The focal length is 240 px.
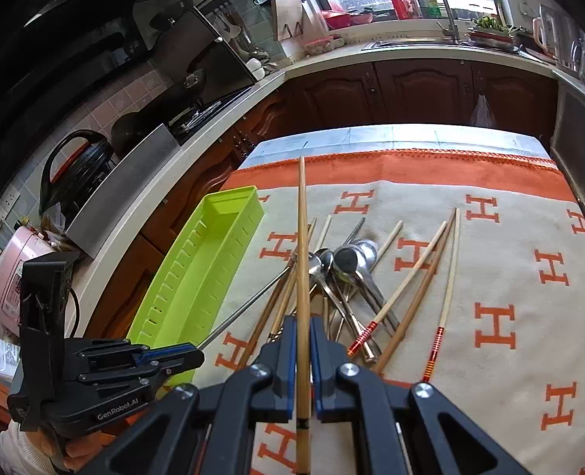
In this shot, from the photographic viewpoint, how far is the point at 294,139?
0.535m

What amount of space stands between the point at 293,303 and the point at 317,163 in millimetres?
260

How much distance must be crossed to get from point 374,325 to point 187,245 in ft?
1.011

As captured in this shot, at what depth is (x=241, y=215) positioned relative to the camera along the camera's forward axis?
0.330 meters

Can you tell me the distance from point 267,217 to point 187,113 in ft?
2.330

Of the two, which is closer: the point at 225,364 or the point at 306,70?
the point at 225,364

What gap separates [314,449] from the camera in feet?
0.478

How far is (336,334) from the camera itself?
20.7cm

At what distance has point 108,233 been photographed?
15.94 inches

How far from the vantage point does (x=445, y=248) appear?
222 mm

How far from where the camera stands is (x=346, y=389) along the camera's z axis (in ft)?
0.224

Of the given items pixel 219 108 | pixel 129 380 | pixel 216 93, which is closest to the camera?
pixel 129 380

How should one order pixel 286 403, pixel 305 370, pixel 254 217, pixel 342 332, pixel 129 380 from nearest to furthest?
pixel 286 403 < pixel 305 370 < pixel 129 380 < pixel 342 332 < pixel 254 217

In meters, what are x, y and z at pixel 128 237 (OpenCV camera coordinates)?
(-0.327, -0.008, 0.402)

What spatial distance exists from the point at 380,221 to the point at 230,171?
0.515 meters

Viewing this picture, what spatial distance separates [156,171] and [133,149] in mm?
84

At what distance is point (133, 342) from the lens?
26.5 centimetres

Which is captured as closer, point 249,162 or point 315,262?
point 315,262

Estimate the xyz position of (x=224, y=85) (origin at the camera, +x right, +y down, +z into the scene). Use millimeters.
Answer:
(-292, -656, 856)

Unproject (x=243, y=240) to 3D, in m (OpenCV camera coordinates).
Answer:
(-0.069, 0.004, 0.333)

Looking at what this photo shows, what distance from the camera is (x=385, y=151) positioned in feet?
1.176

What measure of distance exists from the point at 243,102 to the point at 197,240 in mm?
497
